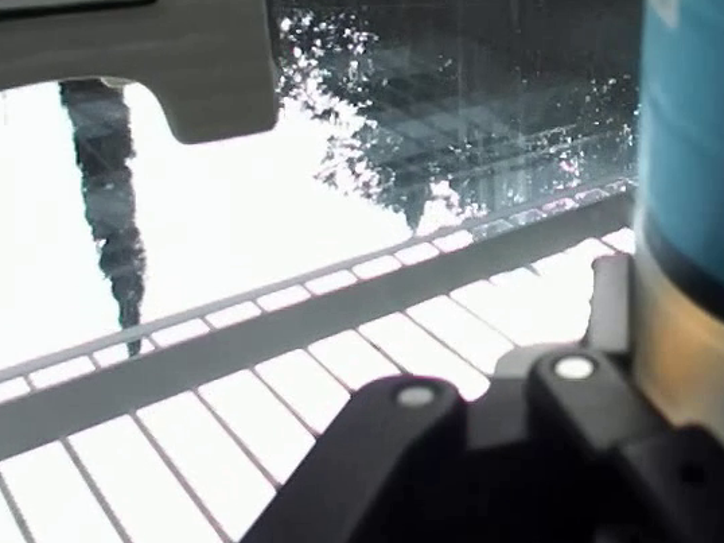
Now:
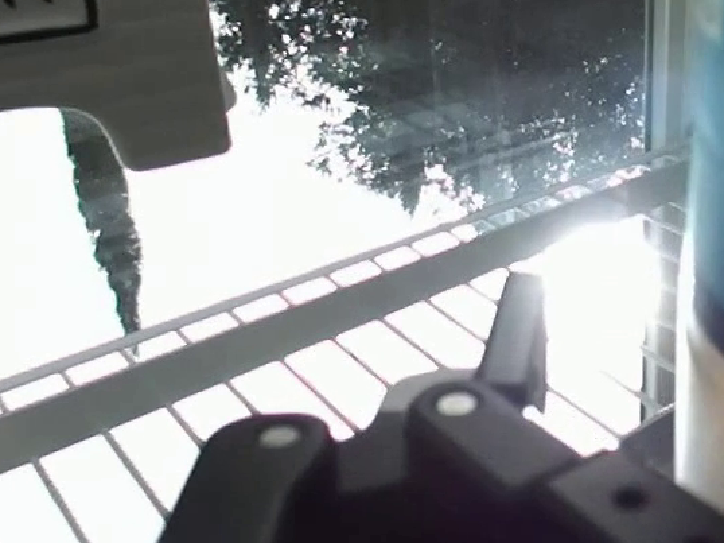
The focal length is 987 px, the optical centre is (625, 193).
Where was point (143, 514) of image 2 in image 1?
[170, 492]
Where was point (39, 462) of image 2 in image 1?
[68, 440]
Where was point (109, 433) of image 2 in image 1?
[136, 413]
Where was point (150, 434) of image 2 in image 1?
[175, 415]
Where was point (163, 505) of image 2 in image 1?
[189, 483]
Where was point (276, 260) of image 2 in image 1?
[296, 256]
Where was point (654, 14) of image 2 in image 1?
hidden
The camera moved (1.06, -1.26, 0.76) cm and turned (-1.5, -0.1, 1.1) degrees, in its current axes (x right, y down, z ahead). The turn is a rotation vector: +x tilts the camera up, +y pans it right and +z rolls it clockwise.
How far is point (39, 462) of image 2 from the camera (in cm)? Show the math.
In image 1: (68, 440)
Lens distortion: small
With the camera's turn undone = (68, 440) rotated by (1.5, 0.1, -1.1) degrees = (78, 423)
Disparity in x = 78 - 39 = 39 px
Pixels from centre = 78 - 625 = -547 px
Depth = (focal length × move right - pixels from centre × move ahead) / disparity = (987 × 1.06 - (-547) × 0.76) / 39 = (1046.22 - (-415.72)) / 39 = 1461.94 / 39 = 37.5 cm
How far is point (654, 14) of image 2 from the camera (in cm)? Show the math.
In image 1: hidden, so can't triangulate
Depth by eye ≈ 68.5 cm
